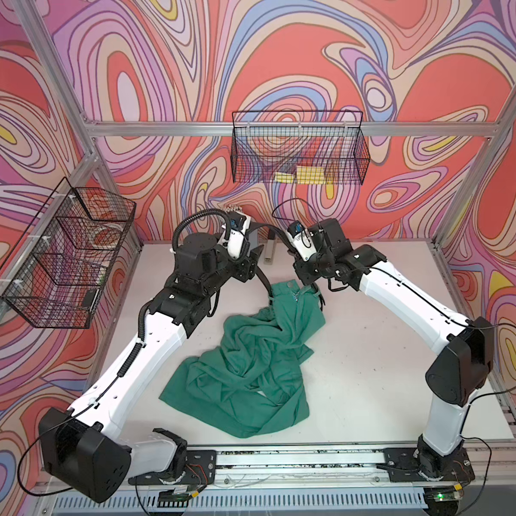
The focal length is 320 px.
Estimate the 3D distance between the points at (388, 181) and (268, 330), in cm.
65.7
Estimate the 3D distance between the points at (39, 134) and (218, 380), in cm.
74.6
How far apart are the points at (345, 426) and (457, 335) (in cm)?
46.1
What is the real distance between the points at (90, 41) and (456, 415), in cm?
113.1
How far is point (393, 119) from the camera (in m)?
0.929
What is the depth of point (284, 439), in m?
0.788
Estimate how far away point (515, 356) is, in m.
0.879
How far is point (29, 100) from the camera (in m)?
0.723
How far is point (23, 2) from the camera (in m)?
0.679
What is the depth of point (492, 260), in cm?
96.1
